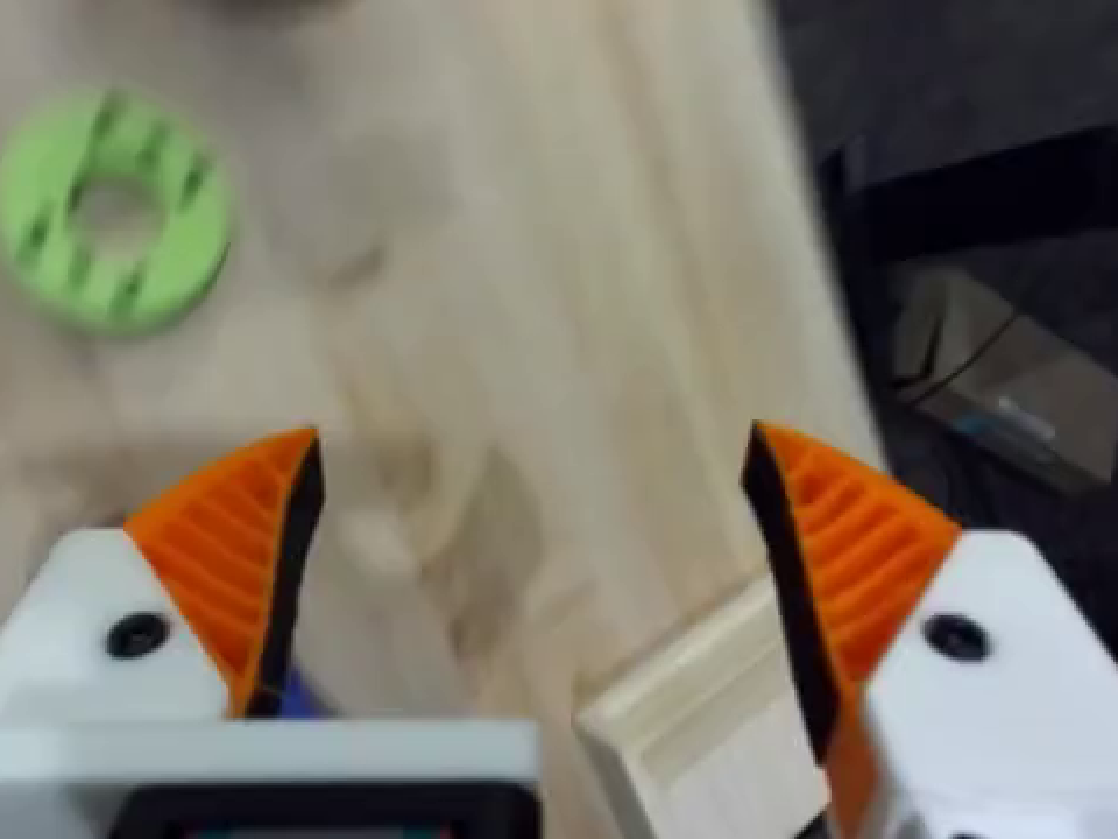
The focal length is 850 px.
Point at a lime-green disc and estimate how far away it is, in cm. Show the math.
Location: (98, 138)
Edge pixels: (30, 293), (190, 133)
Size in the image = sqrt((190 - 30)^2 + (293 - 133)^2) = 226 px
True size: about 9.2 cm
Distance from the camera = focal length * true size / size in the image = 850 * 9.2 / 226 = 34.6 cm
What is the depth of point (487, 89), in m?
0.437
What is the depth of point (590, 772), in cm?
48.3
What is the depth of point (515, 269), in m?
0.452
